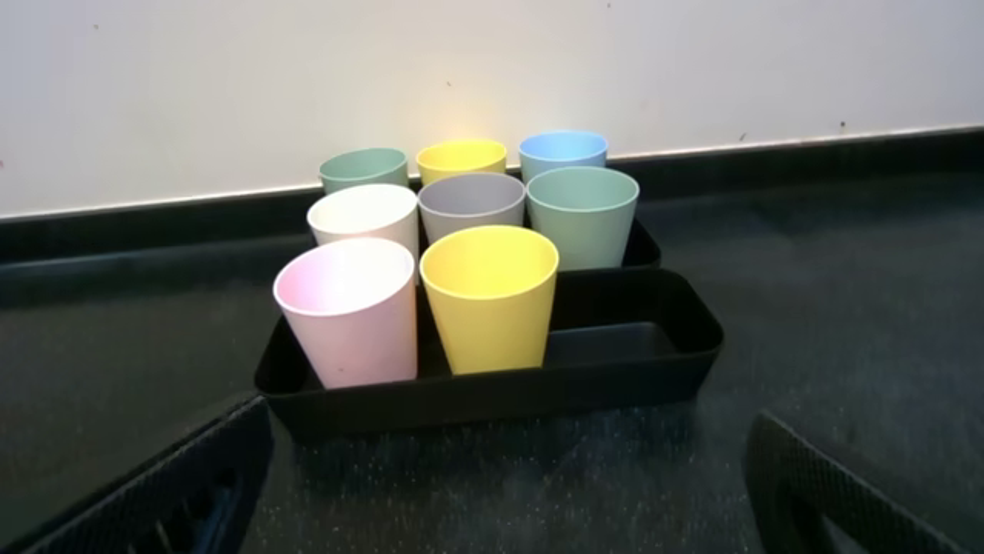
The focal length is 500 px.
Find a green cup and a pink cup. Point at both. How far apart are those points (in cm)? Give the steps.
Green cup: pixel (581, 197), depth: about 38.1 cm
Pink cup: pixel (343, 285), depth: about 28.7 cm
Offset across the image: about 16.9 cm
Depth offset = 38.1 - 28.7 = 9.4 cm
Distance = sqrt(offset across the image^2 + depth offset^2) = sqrt(16.9^2 + 9.4^2) = 19.3 cm
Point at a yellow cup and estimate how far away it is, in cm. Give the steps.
Location: (489, 263)
Opposite edges: (486, 227), (499, 368)
Span in the image = sqrt((499 - 486)^2 + (368 - 227)^2) = 142 px
Real span: about 8.2 cm
Distance from the camera = focal length * real span / span in the image = 500 * 8.2 / 142 = 28.9 cm
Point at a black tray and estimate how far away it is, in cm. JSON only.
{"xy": [637, 336], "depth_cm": 34.2}
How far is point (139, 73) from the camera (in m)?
0.411
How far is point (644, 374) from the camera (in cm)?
27.2
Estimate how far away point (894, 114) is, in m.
0.504
